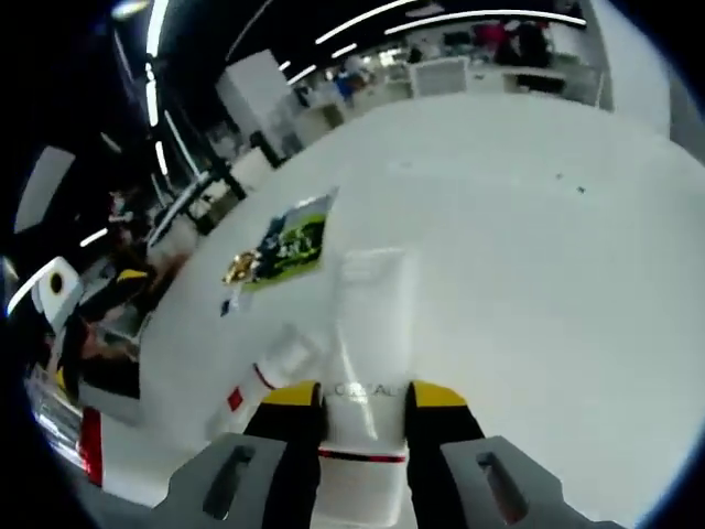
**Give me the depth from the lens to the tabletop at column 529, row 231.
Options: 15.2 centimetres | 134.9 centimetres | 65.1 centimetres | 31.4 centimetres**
15.2 centimetres

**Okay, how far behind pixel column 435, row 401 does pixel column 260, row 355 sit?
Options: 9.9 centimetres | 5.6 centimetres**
9.9 centimetres

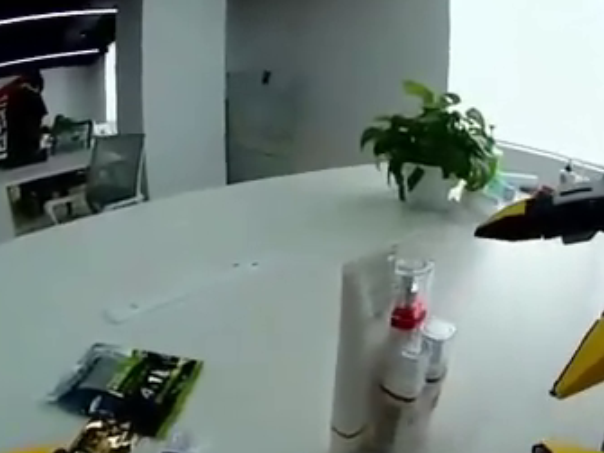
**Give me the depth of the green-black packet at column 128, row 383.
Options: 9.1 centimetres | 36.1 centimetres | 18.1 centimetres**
36.1 centimetres

